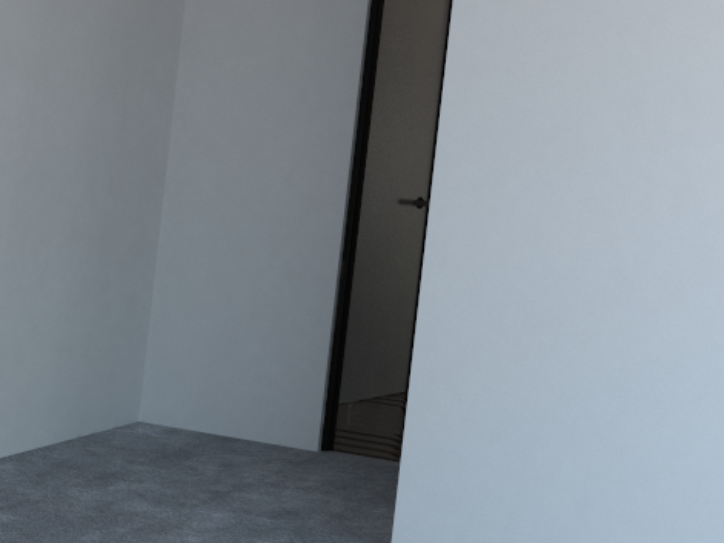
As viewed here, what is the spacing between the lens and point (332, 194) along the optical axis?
5.24m

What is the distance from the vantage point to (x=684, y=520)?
3.20m

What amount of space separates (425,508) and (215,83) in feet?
7.89

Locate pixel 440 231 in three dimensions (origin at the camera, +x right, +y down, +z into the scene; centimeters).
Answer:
(20, -10, 353)

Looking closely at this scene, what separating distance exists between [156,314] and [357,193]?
3.15 ft

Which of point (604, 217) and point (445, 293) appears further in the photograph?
point (445, 293)

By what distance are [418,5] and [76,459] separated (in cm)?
285

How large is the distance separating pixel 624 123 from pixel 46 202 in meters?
2.28

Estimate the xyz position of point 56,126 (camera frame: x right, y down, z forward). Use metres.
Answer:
(-1.03, -0.50, 4.76)

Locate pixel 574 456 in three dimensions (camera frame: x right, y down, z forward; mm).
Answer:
(526, 458, 3344)

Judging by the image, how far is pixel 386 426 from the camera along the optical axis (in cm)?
594

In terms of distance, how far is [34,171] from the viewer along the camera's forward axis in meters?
4.69

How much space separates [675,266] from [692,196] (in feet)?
0.58

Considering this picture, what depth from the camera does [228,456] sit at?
16.7 feet

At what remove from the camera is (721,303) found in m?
3.15

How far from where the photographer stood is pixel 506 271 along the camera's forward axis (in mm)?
3431

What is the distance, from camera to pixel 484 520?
11.4 ft

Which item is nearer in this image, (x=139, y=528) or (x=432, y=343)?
(x=432, y=343)

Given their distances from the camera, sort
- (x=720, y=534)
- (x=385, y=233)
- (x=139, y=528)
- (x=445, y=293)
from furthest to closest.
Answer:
(x=385, y=233), (x=139, y=528), (x=445, y=293), (x=720, y=534)

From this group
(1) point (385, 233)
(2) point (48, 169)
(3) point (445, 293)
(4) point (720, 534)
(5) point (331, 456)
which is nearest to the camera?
(4) point (720, 534)

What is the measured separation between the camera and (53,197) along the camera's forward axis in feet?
15.8

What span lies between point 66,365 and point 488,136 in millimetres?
2195
